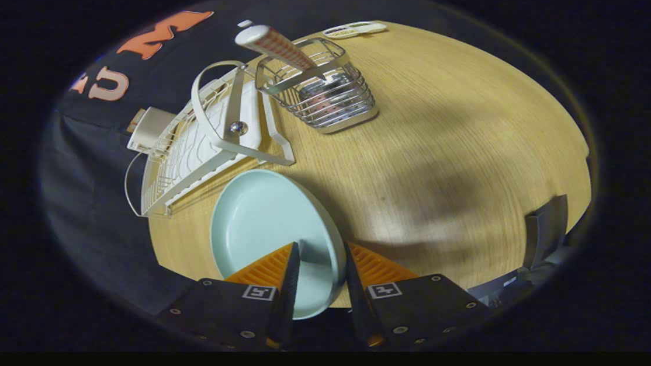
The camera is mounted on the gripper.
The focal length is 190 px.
* **depth at the dish rack near (207, 132):** 0.126 m
* **farther target (the point at (225, 291), the wooden table near (446, 138)):** the wooden table near (446, 138)
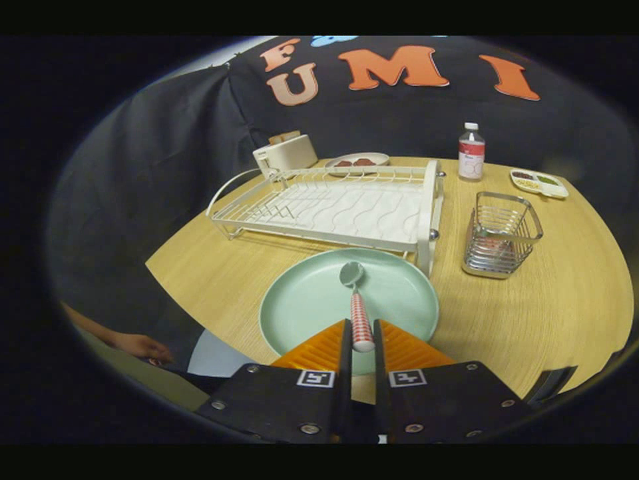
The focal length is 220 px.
* **depth at the point at (432, 119):** 0.509 m
* **farther target (the cream toaster near (285, 153), the pale green plate near (304, 307)):** the cream toaster
